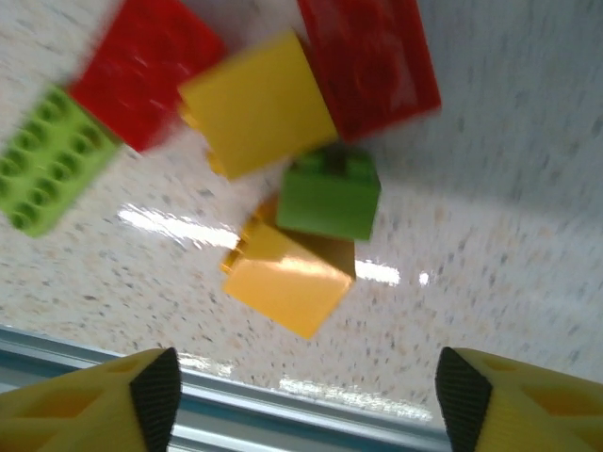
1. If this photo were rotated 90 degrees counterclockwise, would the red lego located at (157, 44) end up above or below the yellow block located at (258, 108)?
below
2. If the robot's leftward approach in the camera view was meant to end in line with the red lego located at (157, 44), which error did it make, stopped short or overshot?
stopped short
